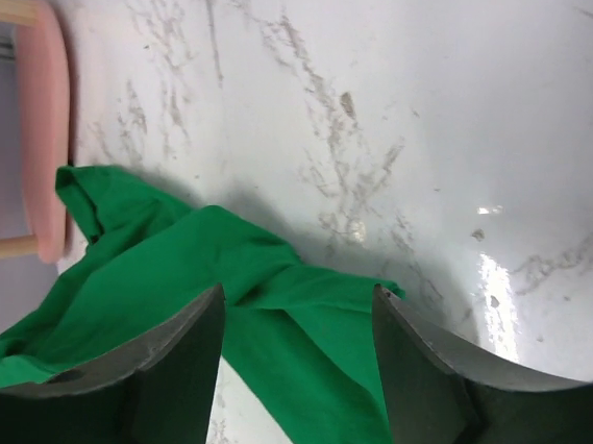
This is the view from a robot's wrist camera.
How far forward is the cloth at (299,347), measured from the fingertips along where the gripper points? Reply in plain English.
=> To be level with the cloth at (299,347), the gripper must still advance 0.9 in.
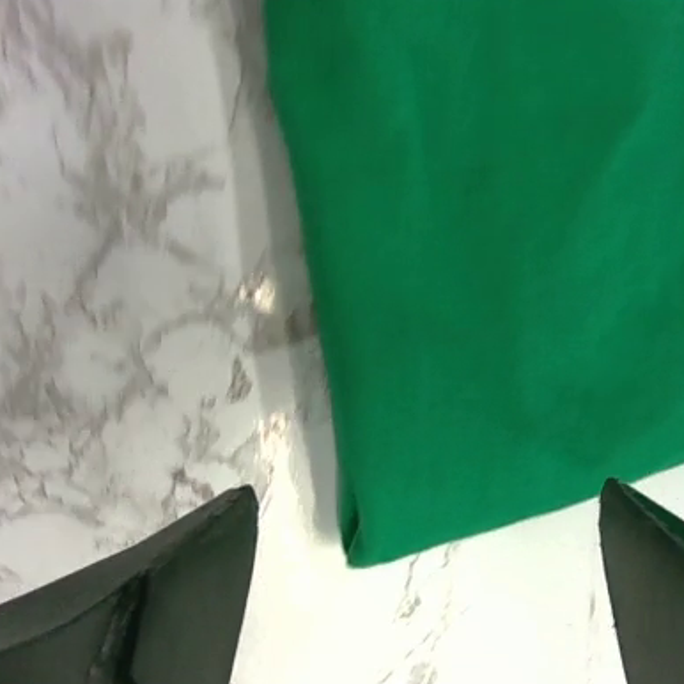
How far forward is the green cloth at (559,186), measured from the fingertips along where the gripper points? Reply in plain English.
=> To be level with the green cloth at (559,186), the gripper must still advance 3.8 in.
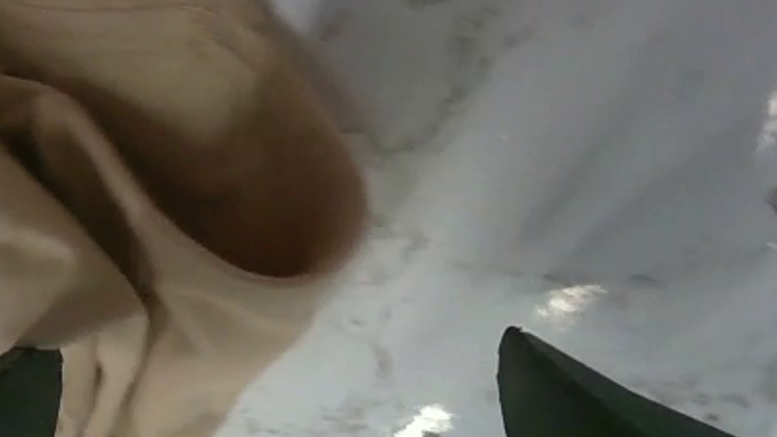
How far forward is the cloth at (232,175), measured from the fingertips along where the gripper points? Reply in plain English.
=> To be level with the cloth at (232,175), the gripper must still advance 1.5 in.
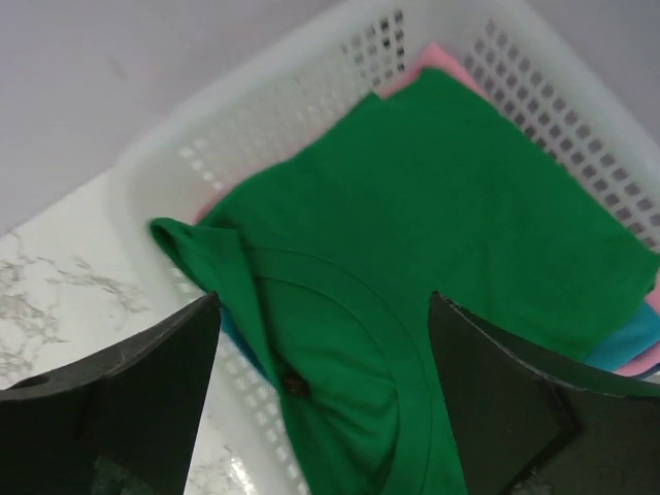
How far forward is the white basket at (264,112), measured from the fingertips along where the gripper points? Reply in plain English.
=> To be level with the white basket at (264,112), the gripper must still advance 5.7 in.
